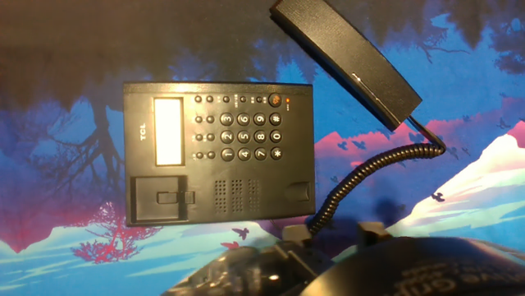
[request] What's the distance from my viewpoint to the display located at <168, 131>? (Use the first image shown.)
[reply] 37.5 cm.
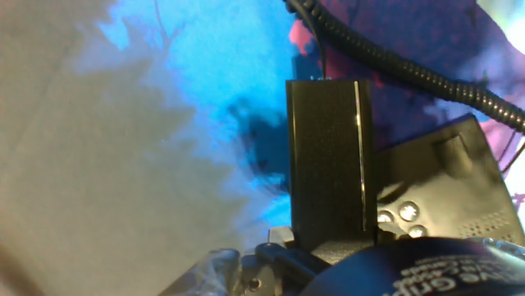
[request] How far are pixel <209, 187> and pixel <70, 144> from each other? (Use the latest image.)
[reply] Best guess: 10.9 cm.
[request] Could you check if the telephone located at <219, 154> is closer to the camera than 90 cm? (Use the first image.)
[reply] yes
